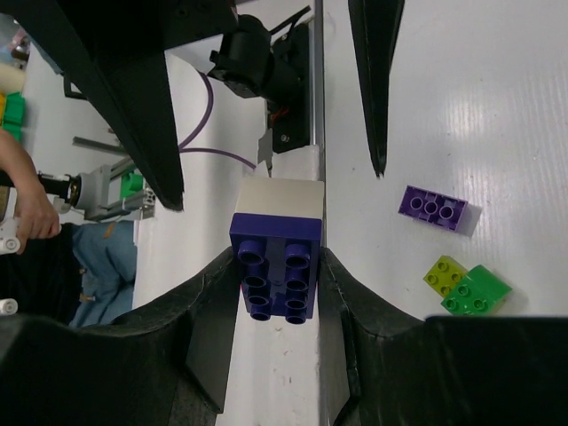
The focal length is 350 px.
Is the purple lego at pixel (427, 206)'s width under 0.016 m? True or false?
False
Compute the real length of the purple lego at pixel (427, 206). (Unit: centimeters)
It measures roughly 5.9 cm.
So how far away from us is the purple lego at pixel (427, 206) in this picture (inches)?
13.7 in or so.
